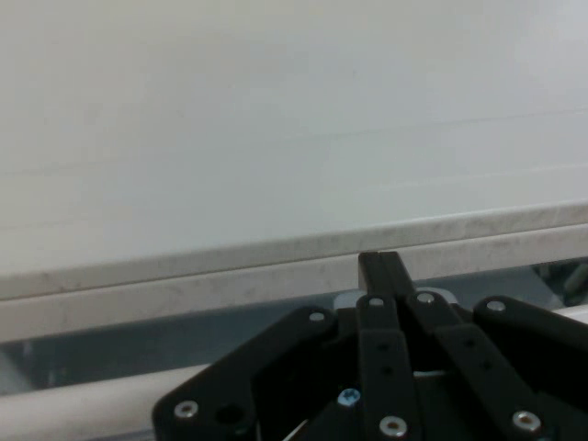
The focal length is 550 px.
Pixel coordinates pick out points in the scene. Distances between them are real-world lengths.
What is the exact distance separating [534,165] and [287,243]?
0.124m

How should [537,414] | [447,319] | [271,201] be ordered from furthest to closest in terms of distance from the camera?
1. [271,201]
2. [447,319]
3. [537,414]

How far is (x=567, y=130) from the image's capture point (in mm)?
278

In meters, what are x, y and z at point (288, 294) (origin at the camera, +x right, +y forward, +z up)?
(-0.003, 0.252, -0.034)

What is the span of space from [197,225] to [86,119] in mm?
86

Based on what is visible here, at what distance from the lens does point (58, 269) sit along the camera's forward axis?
0.723ft

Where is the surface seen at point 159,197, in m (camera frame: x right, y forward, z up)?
(-0.059, 0.243, 0.010)

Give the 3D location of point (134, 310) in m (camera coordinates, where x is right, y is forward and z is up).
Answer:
(-0.068, 0.239, -0.039)

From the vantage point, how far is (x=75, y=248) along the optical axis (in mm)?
225

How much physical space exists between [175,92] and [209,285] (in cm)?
10.7

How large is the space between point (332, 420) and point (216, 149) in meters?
0.176

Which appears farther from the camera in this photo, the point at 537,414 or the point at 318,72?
the point at 318,72

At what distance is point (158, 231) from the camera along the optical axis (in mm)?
232

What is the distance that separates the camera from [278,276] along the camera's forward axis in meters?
0.244

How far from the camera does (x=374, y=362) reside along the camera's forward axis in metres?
0.113

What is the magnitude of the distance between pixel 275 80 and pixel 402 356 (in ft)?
0.688

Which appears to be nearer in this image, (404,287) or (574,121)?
(404,287)

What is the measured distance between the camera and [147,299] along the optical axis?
0.777 ft

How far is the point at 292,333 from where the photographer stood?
0.436 ft

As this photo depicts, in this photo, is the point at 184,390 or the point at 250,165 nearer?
the point at 184,390

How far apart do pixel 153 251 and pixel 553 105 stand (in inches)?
8.42

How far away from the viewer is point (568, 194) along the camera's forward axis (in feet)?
0.833

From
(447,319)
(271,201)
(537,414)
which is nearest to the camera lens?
(537,414)
